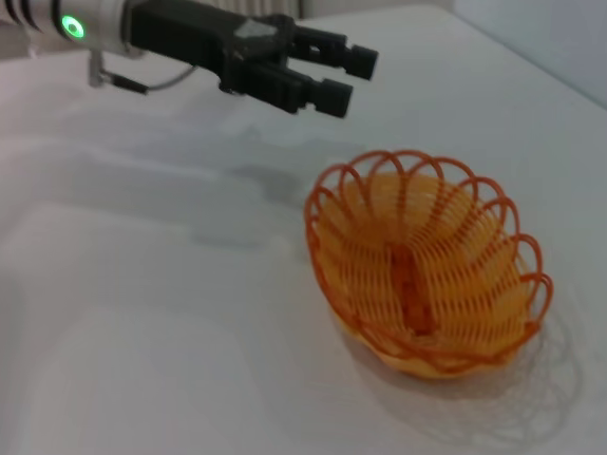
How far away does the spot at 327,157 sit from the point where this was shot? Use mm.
505

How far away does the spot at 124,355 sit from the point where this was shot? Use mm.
344

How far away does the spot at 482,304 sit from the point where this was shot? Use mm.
347

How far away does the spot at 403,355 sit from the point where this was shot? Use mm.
295

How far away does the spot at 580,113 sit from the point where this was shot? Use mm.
556

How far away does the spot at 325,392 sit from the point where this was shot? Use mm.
320

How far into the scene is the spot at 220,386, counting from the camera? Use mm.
324

